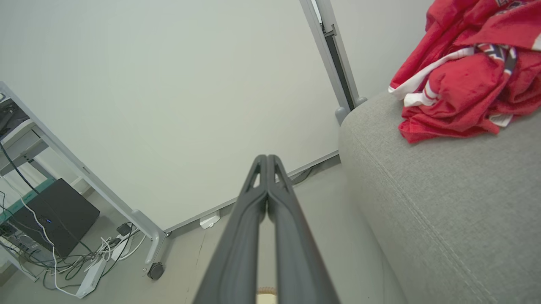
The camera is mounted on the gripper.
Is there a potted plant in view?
No, there isn't.
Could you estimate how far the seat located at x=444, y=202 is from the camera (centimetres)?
About 21.4 centimeters
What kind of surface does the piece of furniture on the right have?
Plain grey woven fabric
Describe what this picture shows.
A dark gripper points toward a pale floor and wall, with red and white fabric heaped on grey upholstered furniture at right and a metal-framed stand with tangled cables and a black box at left.
